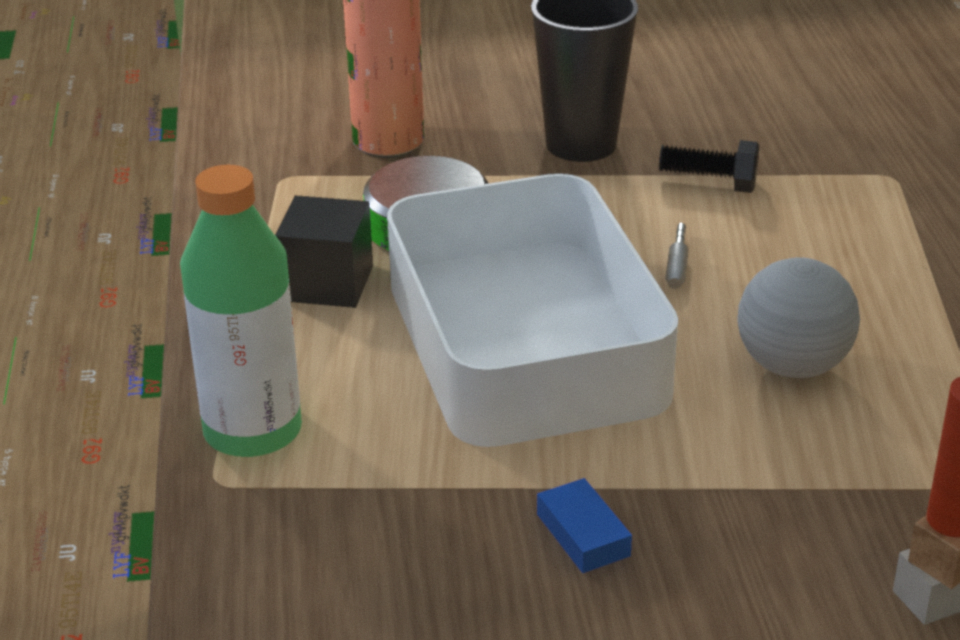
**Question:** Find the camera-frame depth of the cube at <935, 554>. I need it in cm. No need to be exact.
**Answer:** 83 cm

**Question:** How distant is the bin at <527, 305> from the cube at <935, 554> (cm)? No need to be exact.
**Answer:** 34 cm

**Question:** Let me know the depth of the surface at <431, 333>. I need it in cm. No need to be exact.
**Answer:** 99 cm

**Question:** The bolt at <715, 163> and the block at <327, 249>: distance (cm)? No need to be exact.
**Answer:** 30 cm

